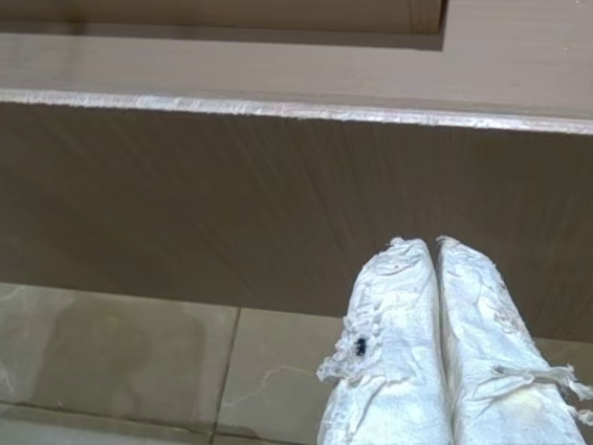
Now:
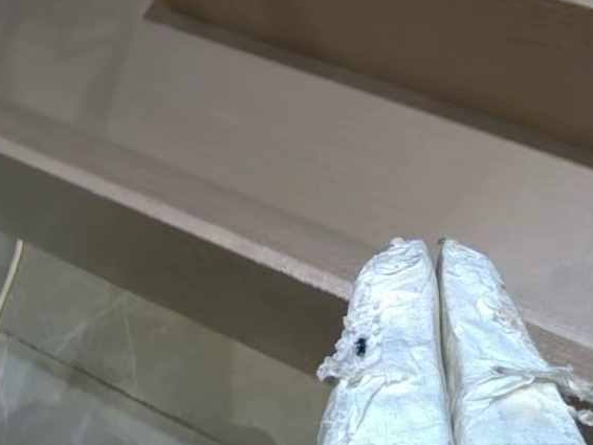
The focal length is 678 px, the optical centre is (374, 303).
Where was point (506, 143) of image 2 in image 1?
[241, 43]
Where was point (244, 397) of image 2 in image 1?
[116, 369]
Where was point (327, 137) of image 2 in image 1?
[86, 82]
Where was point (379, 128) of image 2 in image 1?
[130, 61]
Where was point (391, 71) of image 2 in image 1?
[125, 9]
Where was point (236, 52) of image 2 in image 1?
out of view
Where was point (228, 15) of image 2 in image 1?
out of view
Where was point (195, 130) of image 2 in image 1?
out of view
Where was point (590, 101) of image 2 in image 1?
out of view
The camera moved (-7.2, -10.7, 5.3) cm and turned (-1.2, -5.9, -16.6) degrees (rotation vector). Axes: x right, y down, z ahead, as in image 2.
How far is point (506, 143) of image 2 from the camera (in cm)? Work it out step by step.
Match in image 1: (241, 43)
Lens distortion: small
Without the rotation = (241, 43) rotated by (1.2, 5.9, 16.6) degrees = (392, 12)
Parallax in y = 12 - 143 = -131 px
Pixels from centre = 12 - 303 = -291 px
Depth = (focal length * move down - pixels from centre * move ahead) / parallax = (678 * (-10.7) - (-291) * 5.3) / (-131) = (-7254.6 - (-1542.3)) / (-131) = -5712.3 / (-131) = 43.6 cm
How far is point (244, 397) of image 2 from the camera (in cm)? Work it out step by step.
Match in image 1: (116, 369)
Lens distortion: small
Without the rotation = (116, 369) rotated by (1.2, 5.9, 16.6) degrees = (187, 289)
Parallax in y = 289 - 397 = -108 px
Pixels from centre = 289 - 303 = -14 px
Depth = (focal length * move down - pixels from centre * move ahead) / parallax = (678 * (-10.7) - (-14) * 5.3) / (-108) = (-7254.6 - (-74.2)) / (-108) = -7180.4 / (-108) = 66.5 cm
